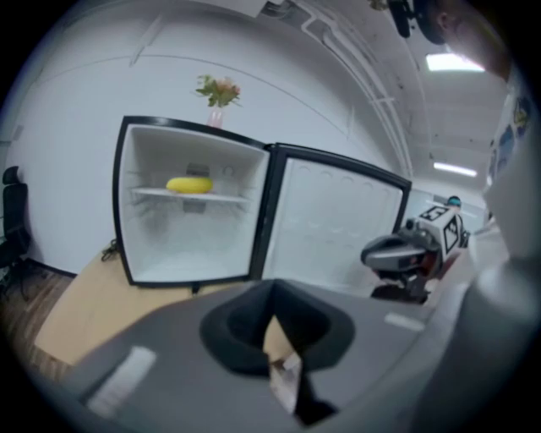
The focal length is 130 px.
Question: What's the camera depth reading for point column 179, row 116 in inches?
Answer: 24.7 inches.

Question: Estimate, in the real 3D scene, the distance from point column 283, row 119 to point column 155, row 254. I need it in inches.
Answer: 52.2 inches.

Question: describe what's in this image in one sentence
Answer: A fisheye wrist-camera view of an open mini fridge on a table with a yellow item on its shelf, flowers in a vase on top, and a robotic gripper off to the right.

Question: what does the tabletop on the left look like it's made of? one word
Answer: Wood

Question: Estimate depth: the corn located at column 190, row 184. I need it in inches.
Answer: 12.4 inches.

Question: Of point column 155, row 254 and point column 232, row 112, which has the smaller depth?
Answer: Point column 155, row 254.

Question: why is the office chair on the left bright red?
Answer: It isn't red, the chair on the left is black.

